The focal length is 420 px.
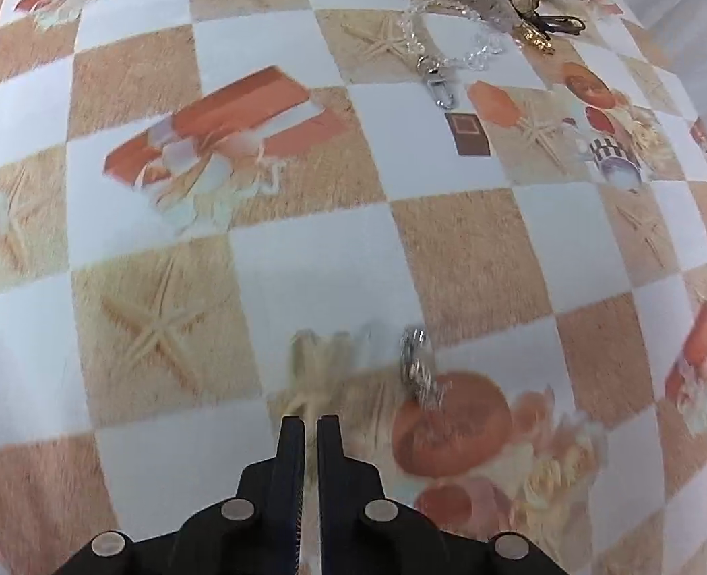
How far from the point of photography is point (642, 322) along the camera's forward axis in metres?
0.19

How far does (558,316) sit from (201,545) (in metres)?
0.17

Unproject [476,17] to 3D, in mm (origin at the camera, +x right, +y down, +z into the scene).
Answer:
(86, -180, 226)

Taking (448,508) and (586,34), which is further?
(586,34)

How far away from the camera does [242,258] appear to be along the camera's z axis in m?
0.15

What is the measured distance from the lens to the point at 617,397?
177mm

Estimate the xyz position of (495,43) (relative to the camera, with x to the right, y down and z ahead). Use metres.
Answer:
(0.093, -0.156, 0.222)

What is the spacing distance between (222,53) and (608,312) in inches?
9.22

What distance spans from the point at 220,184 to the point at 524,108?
0.17 meters

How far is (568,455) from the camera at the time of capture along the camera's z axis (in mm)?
163

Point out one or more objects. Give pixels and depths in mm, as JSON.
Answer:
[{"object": "blurry hair clip", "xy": [317, 362], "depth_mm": 150}]

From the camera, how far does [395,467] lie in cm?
14.6

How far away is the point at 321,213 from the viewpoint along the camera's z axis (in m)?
0.17

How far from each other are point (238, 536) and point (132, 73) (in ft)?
0.67

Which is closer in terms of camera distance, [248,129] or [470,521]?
[470,521]

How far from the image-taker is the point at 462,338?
6.49 inches

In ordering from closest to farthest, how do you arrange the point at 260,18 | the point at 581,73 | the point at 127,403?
1. the point at 127,403
2. the point at 260,18
3. the point at 581,73

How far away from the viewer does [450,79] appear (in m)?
0.20
